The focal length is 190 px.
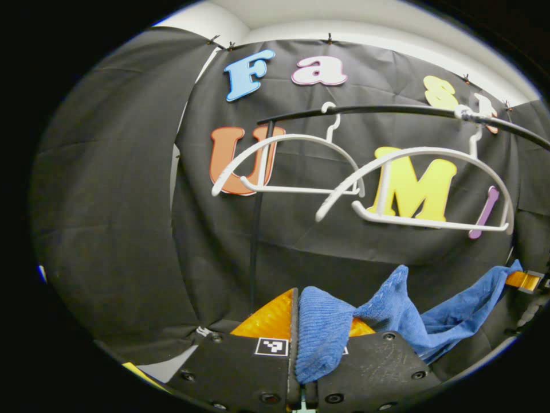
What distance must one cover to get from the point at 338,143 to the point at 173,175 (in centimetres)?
68.8

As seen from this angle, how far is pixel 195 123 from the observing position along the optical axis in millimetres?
654

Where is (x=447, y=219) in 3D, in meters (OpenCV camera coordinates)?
(0.612, 0.052, 0.436)

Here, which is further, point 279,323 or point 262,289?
point 262,289

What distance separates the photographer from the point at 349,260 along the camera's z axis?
577 mm

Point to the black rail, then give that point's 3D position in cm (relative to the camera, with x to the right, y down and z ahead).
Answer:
(396, 110), at (16.4, -15.9, 18.2)

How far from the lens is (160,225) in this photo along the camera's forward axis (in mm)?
646

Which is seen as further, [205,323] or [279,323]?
[205,323]

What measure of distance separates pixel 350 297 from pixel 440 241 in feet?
1.436

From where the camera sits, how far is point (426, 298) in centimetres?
49.3

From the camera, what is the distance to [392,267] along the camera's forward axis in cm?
53.0

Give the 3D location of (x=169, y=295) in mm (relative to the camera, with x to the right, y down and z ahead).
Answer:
(-529, 469, 675)

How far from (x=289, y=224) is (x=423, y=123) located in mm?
660

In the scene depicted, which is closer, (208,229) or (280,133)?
(280,133)

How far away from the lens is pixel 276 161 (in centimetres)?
62.0

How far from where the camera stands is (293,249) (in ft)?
2.078

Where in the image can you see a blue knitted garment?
[396, 315]

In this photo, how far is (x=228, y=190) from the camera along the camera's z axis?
64.8 centimetres

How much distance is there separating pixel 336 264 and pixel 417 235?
12.54 inches
